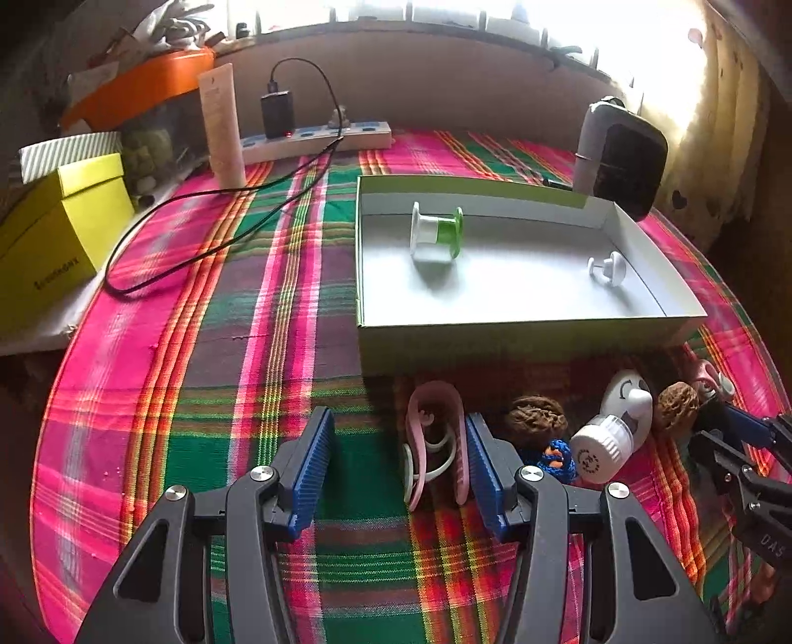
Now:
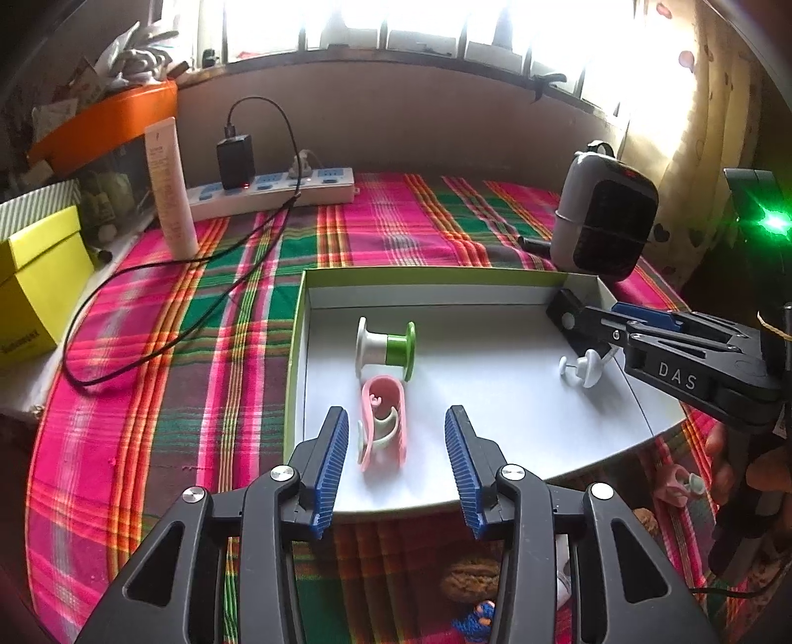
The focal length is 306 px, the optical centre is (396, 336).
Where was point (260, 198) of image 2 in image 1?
[303, 144]
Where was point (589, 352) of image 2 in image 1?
[614, 254]
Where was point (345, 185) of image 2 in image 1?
[383, 132]
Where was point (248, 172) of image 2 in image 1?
[290, 123]
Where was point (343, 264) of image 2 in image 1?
hidden
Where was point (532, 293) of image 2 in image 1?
[560, 212]
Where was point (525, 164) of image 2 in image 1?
[547, 127]
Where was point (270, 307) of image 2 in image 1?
[323, 214]
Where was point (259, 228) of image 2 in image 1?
[304, 166]
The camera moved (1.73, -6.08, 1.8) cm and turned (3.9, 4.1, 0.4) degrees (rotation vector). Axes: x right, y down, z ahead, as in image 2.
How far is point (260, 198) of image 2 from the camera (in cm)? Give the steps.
Match in image 1: (303, 144)
Lens distortion: too large to triangulate
Estimated depth ≈ 31.4 cm
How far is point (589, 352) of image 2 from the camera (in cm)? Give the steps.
Match in image 1: (614, 254)
Lens distortion: too large to triangulate
Estimated depth ≈ 17.5 cm
